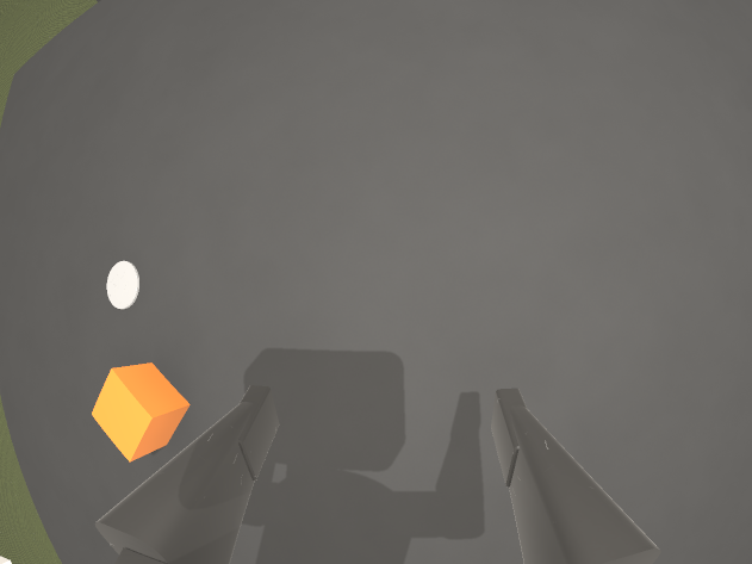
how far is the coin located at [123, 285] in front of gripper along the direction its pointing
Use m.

0.052 m

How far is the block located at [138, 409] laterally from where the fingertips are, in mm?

left by 104 mm

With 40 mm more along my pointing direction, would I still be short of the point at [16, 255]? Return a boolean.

true

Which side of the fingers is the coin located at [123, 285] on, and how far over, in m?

left by 0.140 m

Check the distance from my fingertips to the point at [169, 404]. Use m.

0.103 m

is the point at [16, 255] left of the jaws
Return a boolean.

true

